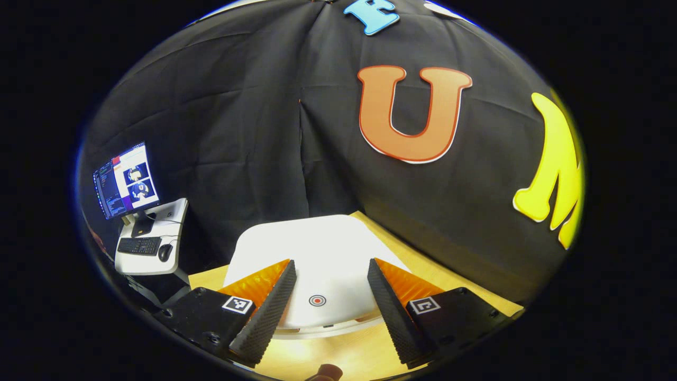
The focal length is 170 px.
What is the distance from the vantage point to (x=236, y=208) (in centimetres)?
74.0

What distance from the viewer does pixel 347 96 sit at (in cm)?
47.8

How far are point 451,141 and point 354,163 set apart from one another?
32.2 cm

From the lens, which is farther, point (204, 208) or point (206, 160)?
point (204, 208)

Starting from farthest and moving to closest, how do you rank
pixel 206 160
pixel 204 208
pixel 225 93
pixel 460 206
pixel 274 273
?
pixel 204 208
pixel 206 160
pixel 225 93
pixel 460 206
pixel 274 273

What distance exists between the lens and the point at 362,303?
0.118 m

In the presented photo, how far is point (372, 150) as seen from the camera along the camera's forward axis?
1.588 feet

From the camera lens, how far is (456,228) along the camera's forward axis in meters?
0.361

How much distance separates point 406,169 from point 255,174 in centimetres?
61.8

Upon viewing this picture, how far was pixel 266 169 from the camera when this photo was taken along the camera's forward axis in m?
0.699

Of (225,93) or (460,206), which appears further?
(225,93)

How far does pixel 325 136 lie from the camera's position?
1.996ft

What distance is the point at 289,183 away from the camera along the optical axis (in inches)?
30.29

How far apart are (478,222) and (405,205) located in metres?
0.222

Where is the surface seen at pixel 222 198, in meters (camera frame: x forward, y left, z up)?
(0.689, 0.559, -0.025)

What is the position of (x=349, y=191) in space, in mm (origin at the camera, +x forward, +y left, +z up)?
(654, -46, 13)

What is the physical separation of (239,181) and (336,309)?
745 mm
